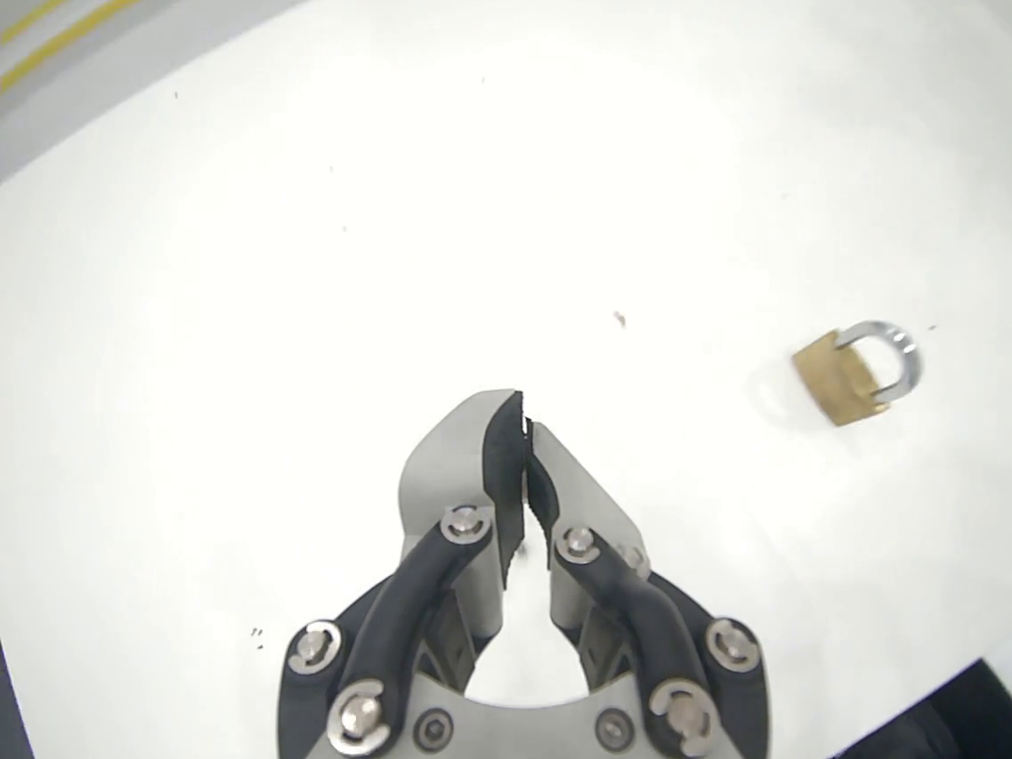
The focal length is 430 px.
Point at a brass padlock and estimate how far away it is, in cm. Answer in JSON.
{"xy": [837, 375], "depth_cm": 20.5}
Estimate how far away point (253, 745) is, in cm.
21.1
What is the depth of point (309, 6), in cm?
30.1
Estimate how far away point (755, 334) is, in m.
0.238
